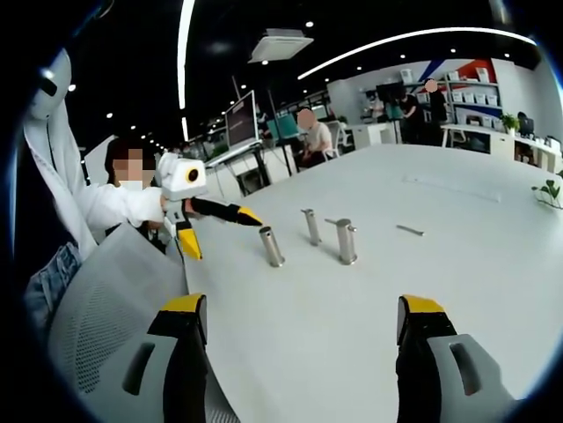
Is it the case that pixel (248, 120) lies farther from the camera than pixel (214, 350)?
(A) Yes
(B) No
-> (A)
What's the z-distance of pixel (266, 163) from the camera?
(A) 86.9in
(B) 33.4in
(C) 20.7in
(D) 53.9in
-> (A)
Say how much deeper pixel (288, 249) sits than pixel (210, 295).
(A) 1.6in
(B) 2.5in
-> (B)
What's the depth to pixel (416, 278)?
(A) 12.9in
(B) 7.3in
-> (B)
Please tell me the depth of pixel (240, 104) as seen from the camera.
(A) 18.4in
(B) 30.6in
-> (B)
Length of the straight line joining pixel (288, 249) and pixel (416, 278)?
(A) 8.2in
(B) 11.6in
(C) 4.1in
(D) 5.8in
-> (A)
